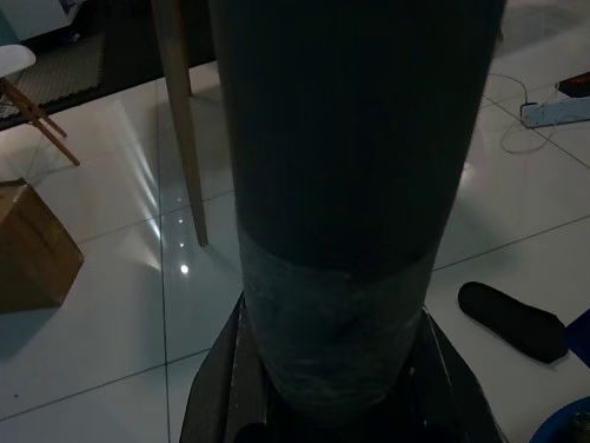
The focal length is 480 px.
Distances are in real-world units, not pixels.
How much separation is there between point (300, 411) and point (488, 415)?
2.8 centimetres

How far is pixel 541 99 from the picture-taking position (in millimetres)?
1460

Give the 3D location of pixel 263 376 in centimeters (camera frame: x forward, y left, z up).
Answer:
(6.8, 0.5, -2.2)

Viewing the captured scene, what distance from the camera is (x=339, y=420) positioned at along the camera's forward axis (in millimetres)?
69

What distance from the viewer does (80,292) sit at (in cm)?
125.9

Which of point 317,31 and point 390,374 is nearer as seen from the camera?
point 317,31

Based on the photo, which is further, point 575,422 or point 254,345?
point 575,422

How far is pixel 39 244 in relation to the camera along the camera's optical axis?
1199 mm

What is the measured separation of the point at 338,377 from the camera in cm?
6.3

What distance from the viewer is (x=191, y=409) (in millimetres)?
69

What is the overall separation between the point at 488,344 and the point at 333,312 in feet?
3.07

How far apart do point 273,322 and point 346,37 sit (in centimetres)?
3.6

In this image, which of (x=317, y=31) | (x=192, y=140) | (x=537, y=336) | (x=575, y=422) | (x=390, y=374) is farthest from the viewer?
(x=192, y=140)

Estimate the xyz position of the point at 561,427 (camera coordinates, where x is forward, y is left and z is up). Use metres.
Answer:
(0.505, -0.283, -0.219)

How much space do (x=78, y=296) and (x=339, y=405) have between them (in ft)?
4.34

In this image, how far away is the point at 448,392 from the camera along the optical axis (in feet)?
0.21

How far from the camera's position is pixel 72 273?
130.1 centimetres

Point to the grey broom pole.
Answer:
(347,154)
